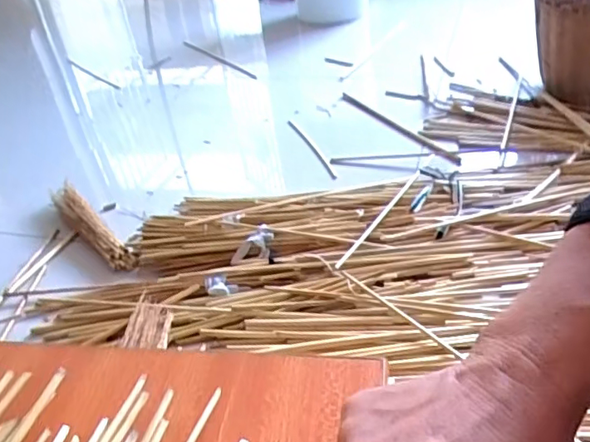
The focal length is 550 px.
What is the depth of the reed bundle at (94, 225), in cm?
99.9
